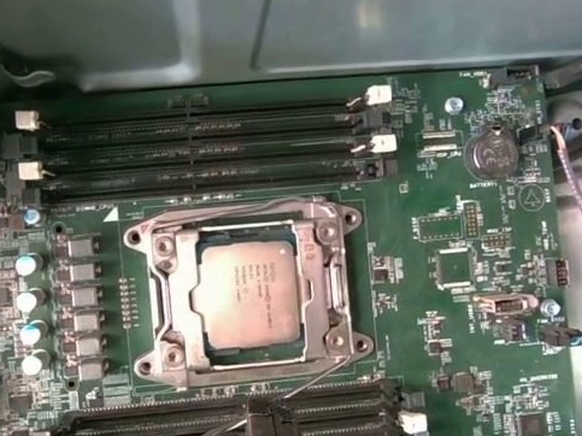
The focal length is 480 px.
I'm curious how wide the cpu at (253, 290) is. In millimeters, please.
roughly 44 millimeters
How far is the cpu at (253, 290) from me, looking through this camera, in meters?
That's 0.199 meters.
